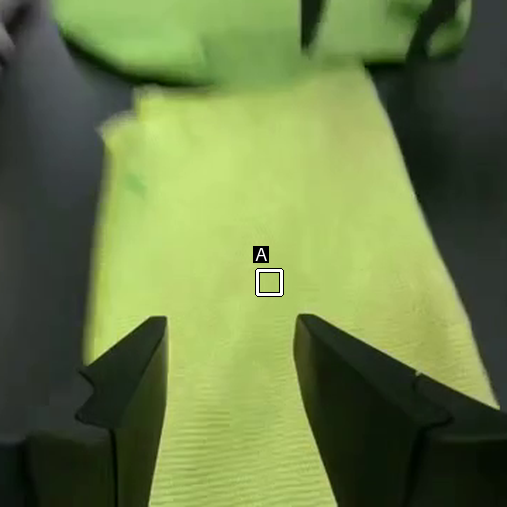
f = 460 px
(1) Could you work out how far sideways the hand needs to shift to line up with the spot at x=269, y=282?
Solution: 25 millimetres to the right
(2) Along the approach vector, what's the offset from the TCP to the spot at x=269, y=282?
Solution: 83 millimetres
